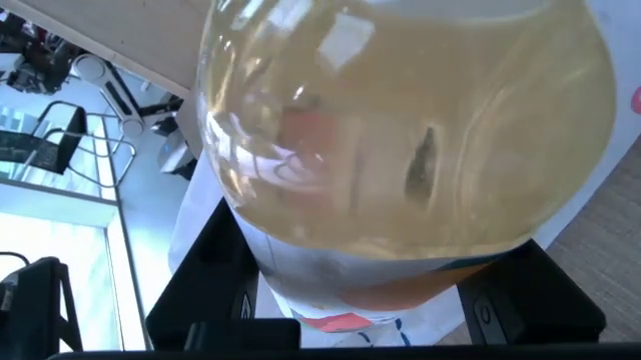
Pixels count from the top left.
Tell me how far it is between the point at (628, 188) and the point at (164, 74). Answer in cm. Reply in plain English. Straight line: 56.9cm.
What is the distance between the camera and the point at (205, 191)? Answer in cm. Reply in plain English. The camera is 21.6cm from the point at (205, 191).
how far away is the point at (624, 275) from the camera in this shot
Answer in cm. Reply in plain English. The point at (624, 275) sits about 15.2cm away.
What's the z-distance of the point at (600, 262) from the camera? Answer in cm. Reply in plain English. Approximately 15.8cm.
Give the depth of the point at (159, 70) relative to the camera. Answer in cm. Reply in plain English. Somewhere near 51.8cm.
